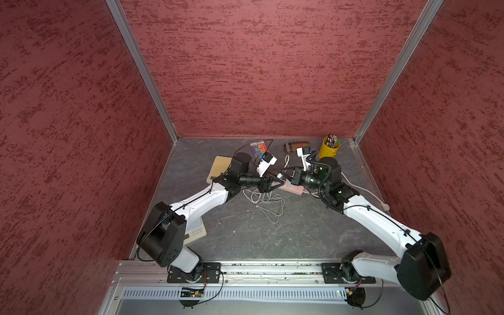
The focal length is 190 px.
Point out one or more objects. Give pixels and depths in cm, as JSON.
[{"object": "pens in cup", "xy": [332, 141], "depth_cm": 99.5}]
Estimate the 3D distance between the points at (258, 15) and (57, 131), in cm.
77.1
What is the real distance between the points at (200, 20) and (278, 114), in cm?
58.5
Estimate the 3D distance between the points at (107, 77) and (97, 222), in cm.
52.4
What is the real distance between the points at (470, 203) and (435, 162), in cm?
17.2
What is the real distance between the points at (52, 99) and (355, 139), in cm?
141.1
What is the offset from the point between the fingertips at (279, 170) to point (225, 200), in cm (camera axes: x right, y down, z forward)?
-19.1, 8.7, -14.0
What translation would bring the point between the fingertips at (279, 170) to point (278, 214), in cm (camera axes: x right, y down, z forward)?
1.3, 22.0, 14.2
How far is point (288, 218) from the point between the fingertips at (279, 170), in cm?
28.4
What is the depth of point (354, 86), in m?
0.986
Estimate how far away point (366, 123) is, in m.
1.148
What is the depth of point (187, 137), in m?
1.280
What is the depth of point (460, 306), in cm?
63.7
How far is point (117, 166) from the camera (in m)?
0.758
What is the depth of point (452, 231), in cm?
65.9
